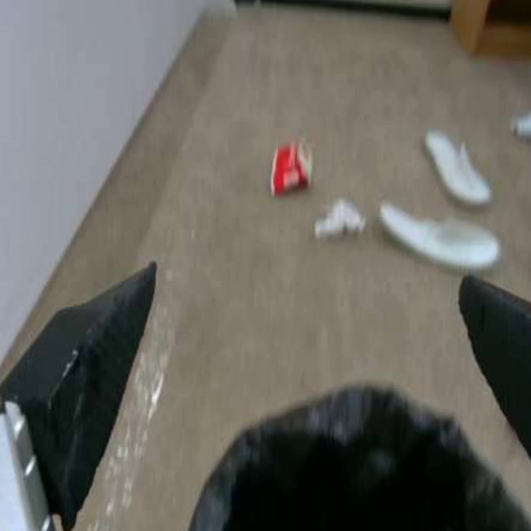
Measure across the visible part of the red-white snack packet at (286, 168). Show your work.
Actual size ≈ 9.8 cm
Edge pixels: (272, 168), (311, 168)
Apparent size = 311 - 272 = 39 px
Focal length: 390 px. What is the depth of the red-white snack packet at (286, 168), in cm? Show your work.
Distance from the camera = focal length · actual size / apparent size = 390 · 9.8 / 39 = 98.0 cm
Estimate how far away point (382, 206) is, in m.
0.945
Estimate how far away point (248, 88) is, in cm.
128.3
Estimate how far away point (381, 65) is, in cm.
143.3
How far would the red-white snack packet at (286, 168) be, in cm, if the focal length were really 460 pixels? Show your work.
Distance from the camera = focal length · actual size / apparent size = 460 · 9.8 / 39 = 115.6 cm
